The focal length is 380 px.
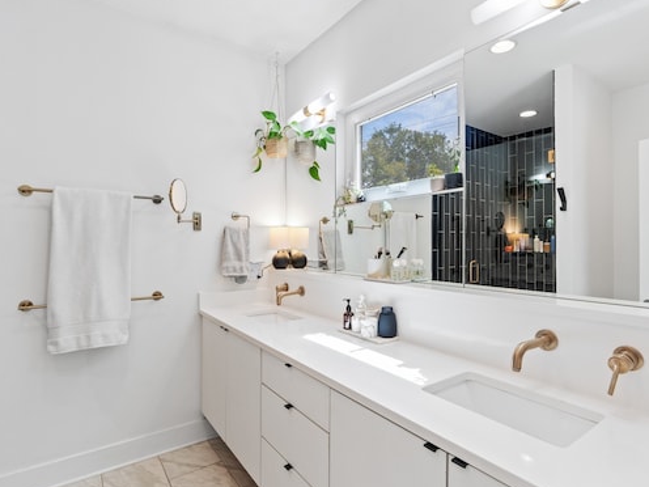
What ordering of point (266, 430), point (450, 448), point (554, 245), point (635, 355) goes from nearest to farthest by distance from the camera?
point (450, 448) → point (635, 355) → point (554, 245) → point (266, 430)

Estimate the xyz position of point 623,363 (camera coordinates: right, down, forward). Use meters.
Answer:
(0.79, 0.32, 1.00)

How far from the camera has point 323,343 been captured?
167 cm

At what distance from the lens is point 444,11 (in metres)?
1.75

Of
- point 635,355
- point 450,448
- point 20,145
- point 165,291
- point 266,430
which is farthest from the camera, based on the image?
point 165,291

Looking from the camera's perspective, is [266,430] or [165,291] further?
[165,291]

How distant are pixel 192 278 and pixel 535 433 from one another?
2.00m

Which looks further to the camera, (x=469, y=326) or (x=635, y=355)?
(x=469, y=326)

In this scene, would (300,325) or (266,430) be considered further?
(300,325)

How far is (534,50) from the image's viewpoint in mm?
1413

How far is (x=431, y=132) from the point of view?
1.88 m

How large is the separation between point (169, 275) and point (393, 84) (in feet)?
5.56

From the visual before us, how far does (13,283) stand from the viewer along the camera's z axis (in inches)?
75.9

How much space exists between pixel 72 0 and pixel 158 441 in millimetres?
2516

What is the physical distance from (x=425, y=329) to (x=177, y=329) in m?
1.55

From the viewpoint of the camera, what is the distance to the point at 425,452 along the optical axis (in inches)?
36.3

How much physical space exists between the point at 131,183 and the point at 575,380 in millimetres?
2302

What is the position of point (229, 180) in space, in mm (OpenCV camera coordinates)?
(-632, -423, 2589)

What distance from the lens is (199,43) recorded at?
8.16 ft

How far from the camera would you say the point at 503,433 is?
88 centimetres

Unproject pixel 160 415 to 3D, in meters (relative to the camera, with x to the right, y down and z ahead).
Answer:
(-0.99, 1.04, 2.32)

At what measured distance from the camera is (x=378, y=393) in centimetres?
111

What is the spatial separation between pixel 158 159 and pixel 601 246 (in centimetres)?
224
